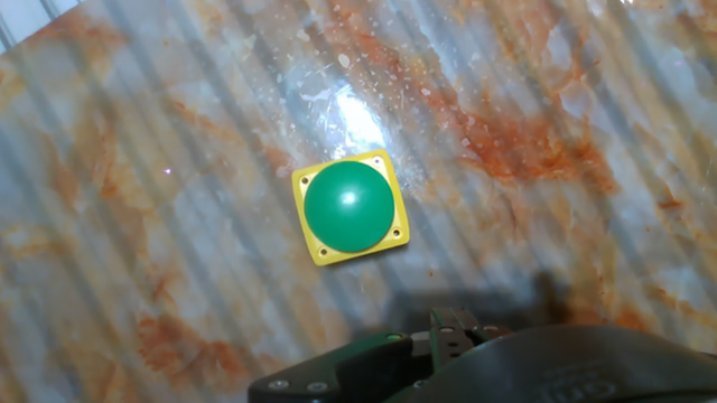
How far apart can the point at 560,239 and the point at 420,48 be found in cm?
19.6

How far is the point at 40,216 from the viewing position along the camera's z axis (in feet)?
1.39

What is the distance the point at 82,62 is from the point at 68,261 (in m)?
0.17

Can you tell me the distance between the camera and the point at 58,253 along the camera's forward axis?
42.2 cm

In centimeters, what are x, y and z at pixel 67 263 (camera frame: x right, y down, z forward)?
(-24.7, 5.0, 42.2)

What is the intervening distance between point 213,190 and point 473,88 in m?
0.23

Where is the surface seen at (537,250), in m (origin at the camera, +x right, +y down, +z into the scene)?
(0.142, 0.039, 0.421)

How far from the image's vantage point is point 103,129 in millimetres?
422

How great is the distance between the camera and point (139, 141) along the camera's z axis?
0.42m

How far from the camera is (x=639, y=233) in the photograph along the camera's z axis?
421 millimetres

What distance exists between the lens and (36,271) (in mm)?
422

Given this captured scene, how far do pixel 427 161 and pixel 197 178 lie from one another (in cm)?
19.2

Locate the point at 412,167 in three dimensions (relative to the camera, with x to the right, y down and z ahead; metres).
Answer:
(0.039, -0.030, 0.421)

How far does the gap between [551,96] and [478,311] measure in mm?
188

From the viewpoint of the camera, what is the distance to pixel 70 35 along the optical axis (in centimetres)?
42.2

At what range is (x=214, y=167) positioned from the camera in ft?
1.39

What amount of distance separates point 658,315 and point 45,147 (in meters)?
0.53

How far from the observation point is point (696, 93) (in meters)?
0.42
